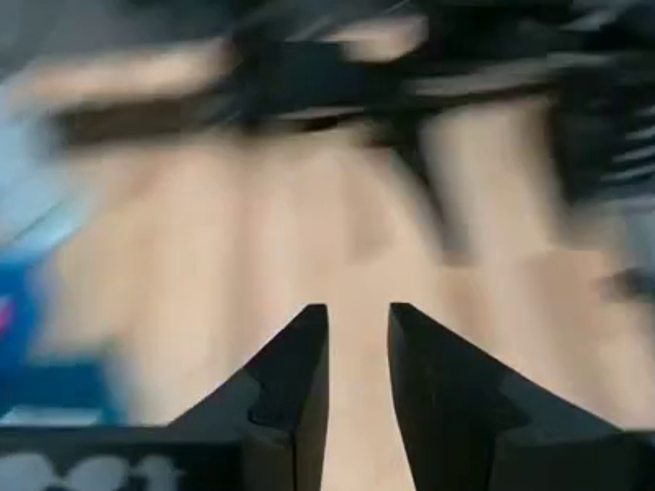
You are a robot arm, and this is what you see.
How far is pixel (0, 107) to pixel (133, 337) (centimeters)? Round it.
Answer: Estimated: 24 cm.
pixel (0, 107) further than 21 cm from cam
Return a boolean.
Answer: true
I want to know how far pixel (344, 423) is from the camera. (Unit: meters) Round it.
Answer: 0.46 m or so.
